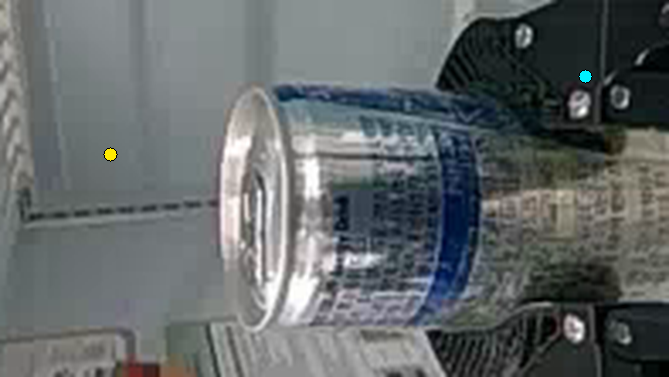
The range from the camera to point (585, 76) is 148 millimetres.
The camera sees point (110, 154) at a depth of 473 millimetres.
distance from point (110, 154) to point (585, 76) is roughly 379 millimetres
